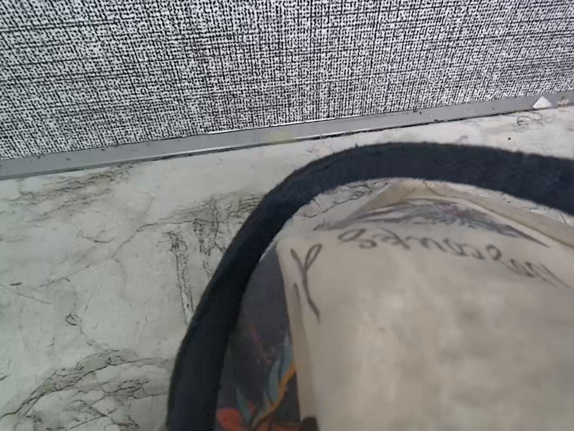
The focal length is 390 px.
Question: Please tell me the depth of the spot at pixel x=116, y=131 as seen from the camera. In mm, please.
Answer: 428 millimetres

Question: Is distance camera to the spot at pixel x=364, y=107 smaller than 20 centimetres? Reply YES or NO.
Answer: NO

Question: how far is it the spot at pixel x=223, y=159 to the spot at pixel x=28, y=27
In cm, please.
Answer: 18.8 centimetres

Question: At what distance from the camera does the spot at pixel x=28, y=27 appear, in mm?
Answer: 335 millimetres

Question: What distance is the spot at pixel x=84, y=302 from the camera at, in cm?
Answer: 34.1 centimetres

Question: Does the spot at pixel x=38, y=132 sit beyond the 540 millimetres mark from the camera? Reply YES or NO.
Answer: NO

